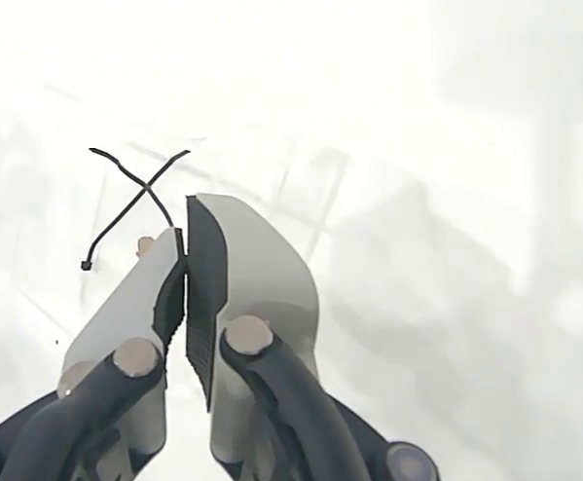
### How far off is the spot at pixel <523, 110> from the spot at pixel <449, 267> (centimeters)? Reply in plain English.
Approximately 5.1 centimetres.

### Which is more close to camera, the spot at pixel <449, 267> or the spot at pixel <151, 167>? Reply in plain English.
The closer one is the spot at pixel <449, 267>.

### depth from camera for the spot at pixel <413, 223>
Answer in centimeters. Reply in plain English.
Depth: 15.8 centimetres.

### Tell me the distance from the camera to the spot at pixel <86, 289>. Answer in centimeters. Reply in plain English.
Depth: 23.6 centimetres.

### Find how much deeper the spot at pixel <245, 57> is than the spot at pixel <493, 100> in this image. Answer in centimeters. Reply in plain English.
3.5 centimetres more distance.

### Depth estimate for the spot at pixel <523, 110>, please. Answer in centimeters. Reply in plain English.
Close to 14.0 centimetres.

